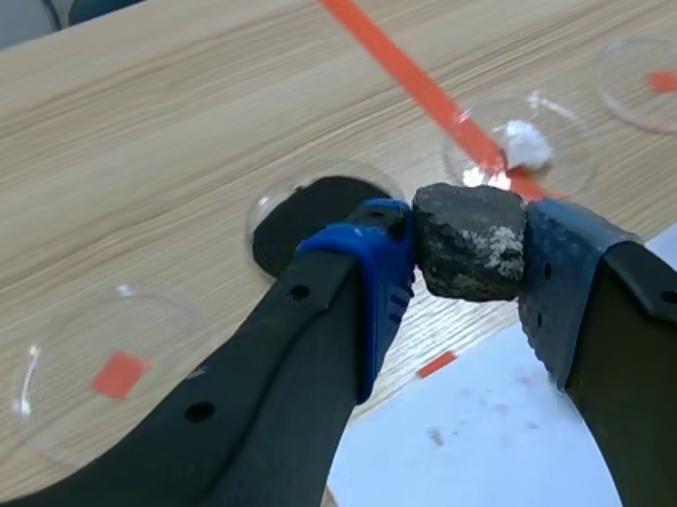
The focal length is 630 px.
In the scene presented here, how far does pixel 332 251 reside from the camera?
0.115 metres

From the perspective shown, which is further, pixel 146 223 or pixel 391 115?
pixel 391 115

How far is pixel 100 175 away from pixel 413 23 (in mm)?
234

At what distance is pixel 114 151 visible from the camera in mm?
397

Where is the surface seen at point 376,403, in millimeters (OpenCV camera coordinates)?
(18, 67, 283)

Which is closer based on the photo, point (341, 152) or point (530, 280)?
point (530, 280)

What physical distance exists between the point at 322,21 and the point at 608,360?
0.400m

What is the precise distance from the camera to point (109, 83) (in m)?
0.437

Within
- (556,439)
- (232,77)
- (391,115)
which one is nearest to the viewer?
(556,439)

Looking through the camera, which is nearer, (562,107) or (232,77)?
(562,107)

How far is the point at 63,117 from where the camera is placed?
16.58 inches

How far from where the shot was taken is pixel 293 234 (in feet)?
1.119

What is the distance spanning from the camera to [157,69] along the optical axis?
44.0 cm

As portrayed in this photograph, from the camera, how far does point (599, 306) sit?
10.8 cm

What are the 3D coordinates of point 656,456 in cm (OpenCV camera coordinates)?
(4.9, 3.2, 9.3)

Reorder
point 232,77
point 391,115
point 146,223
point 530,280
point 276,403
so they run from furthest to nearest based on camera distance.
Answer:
point 232,77
point 391,115
point 146,223
point 530,280
point 276,403

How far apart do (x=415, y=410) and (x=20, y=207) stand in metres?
0.255

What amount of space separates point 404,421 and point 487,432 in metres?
0.036

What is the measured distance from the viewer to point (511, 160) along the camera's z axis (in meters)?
0.346

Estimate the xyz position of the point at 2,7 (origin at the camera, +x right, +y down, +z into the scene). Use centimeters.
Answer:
(-54.7, -40.5, 107.3)

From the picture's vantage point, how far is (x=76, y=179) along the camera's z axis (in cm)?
38.6

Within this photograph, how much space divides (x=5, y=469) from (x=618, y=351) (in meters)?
0.276

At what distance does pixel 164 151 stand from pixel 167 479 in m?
0.345
